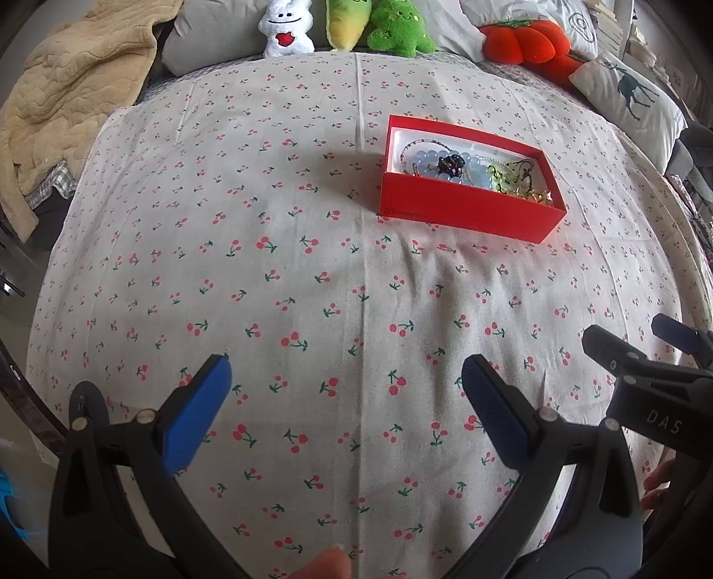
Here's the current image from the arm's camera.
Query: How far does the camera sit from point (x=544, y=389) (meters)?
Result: 0.158
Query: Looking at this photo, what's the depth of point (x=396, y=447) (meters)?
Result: 0.148
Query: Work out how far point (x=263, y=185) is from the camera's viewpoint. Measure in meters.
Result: 0.263
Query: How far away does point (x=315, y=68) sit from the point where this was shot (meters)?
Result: 0.352
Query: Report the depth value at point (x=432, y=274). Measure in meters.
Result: 0.217
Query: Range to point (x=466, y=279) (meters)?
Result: 0.212
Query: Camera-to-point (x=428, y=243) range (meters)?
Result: 0.234
